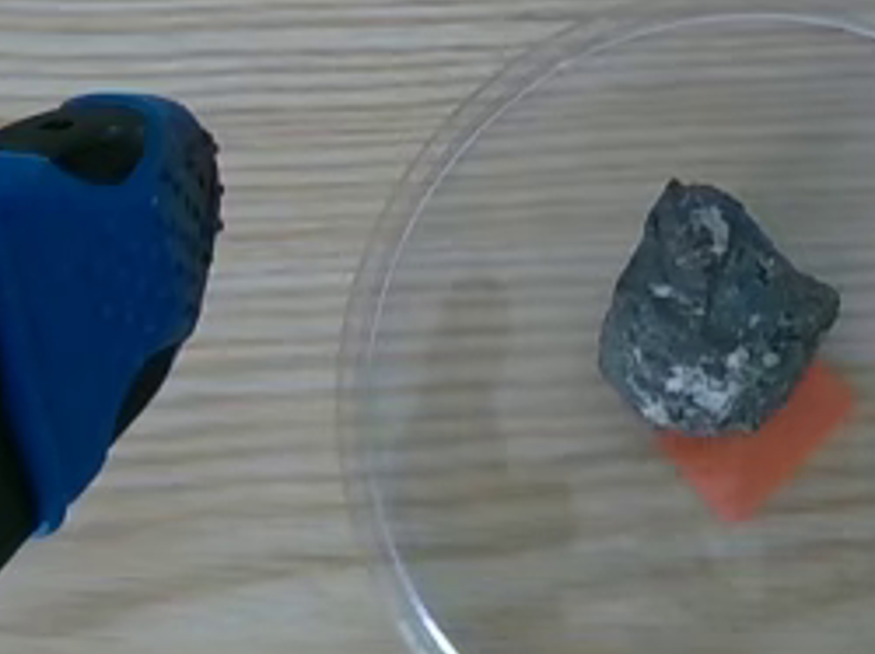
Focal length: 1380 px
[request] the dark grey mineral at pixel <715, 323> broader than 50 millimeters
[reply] No.
